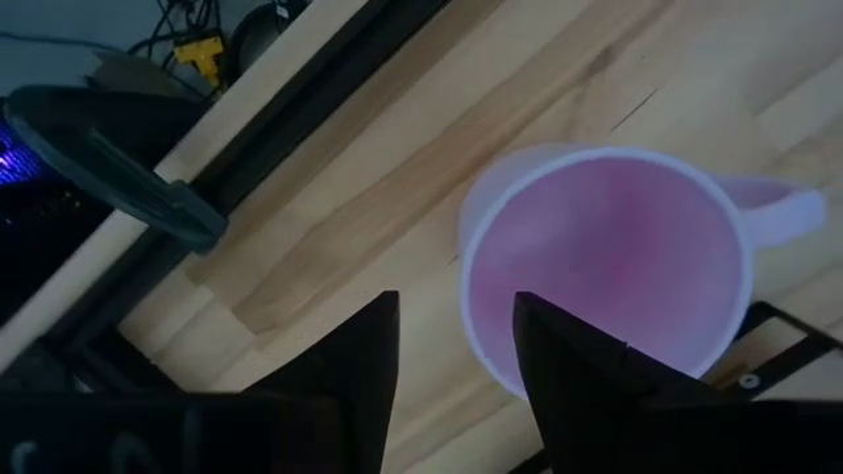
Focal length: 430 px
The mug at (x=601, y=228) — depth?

about 19.4 cm

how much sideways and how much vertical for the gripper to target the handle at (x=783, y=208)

10.1 cm to the right and 2.0 cm up

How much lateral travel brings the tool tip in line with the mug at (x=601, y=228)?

7.0 cm to the right

